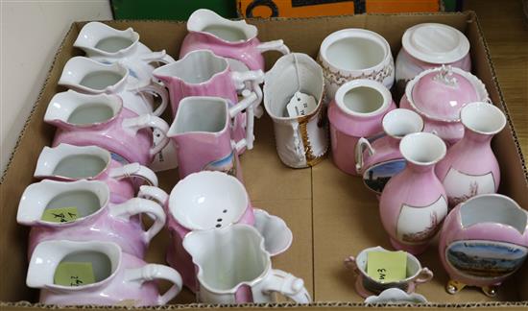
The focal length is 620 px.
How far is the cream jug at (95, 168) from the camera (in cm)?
87.5
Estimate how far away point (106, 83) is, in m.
1.00
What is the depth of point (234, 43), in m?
1.05
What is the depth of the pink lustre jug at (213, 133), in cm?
90.9
